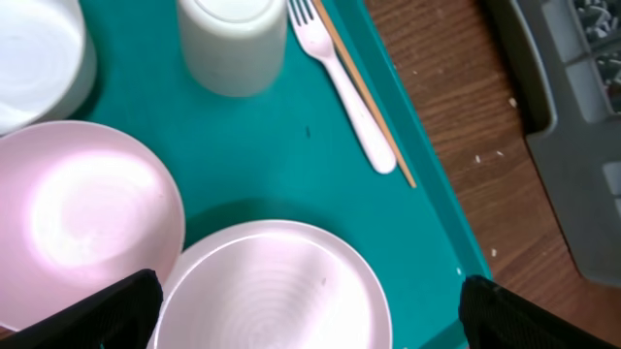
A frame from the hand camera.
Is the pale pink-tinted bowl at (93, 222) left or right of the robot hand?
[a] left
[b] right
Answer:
[a] left
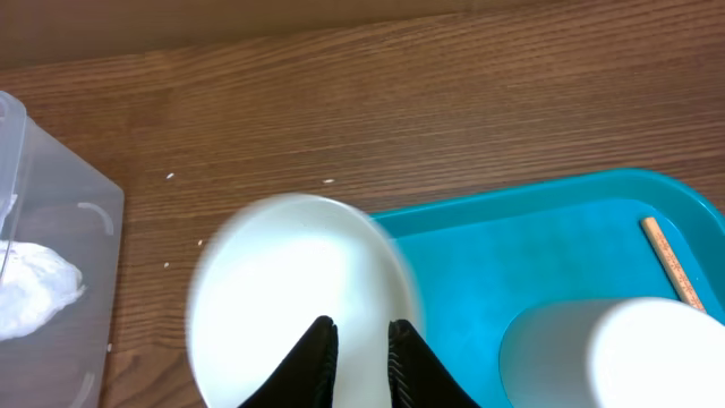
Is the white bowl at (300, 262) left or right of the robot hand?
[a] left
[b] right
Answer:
[a] left
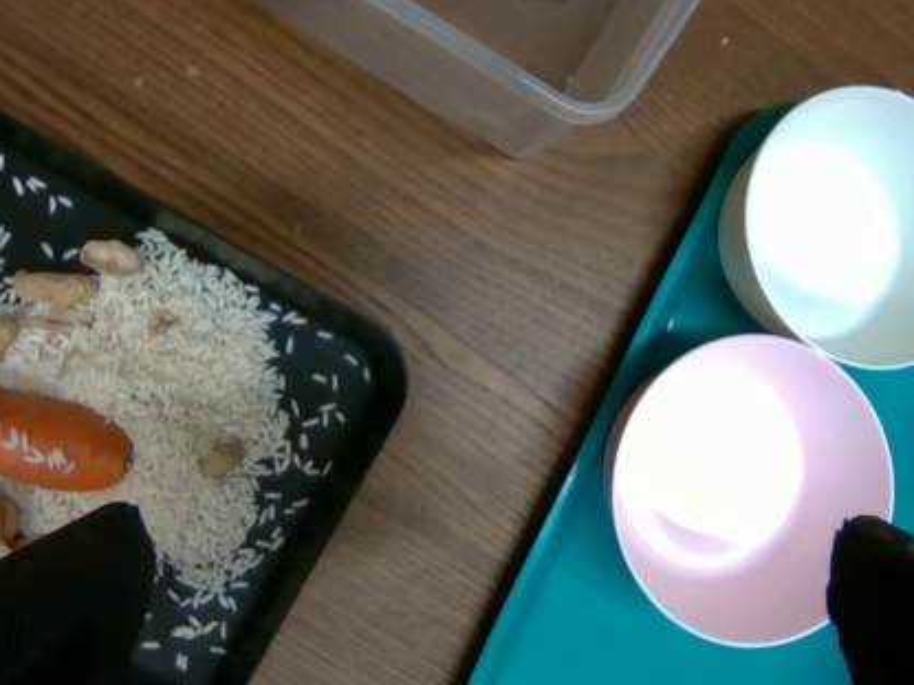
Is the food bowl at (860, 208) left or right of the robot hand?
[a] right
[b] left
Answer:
[a] right
